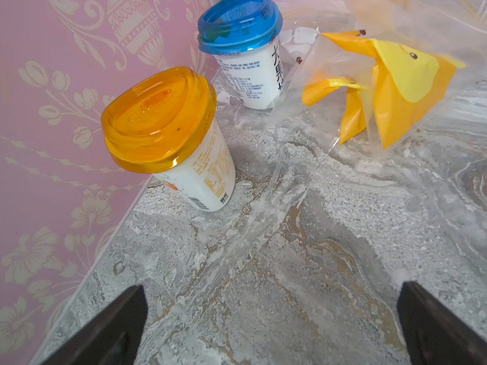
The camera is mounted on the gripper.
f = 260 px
I'm teleoperating. How do I nudge the gripper in its own frame to get to the orange-lidded cup @ (160,129)? No need to be exact.
Answer:
78 mm left / 17 mm up / 105 mm forward
gripper has to go left to reach the blue-lidded cup @ (241,25)? Yes or no?
Answer:
yes
How far ahead of the fingertips, in the direction they point, is the blue-lidded cup @ (241,25)? No need to be exact.
Answer:
around 217 mm
